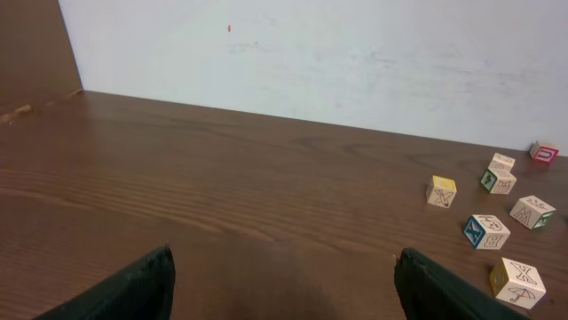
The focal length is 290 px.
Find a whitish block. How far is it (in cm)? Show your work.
Location: (517, 285)
Edge pixels: (511, 302), (524, 264)
Size in pixels = sqrt((524 - 511)**2 + (302 - 264)**2) = 40 px
True size ~ 3.9 cm
Distance = focal length * true size / size in pixels = 290 * 3.9 / 40 = 28.3 cm
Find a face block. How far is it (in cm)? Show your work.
Location: (442, 189)
Edge pixels: (437, 205), (445, 178)
Size in pixels = sqrt((445 - 437)**2 + (205 - 178)**2) = 28 px
True size ~ 4.0 cm
Distance = focal length * true size / size in pixels = 290 * 4.0 / 28 = 41.4 cm
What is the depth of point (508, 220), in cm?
39.1
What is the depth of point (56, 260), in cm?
28.0
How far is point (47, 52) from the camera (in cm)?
56.8
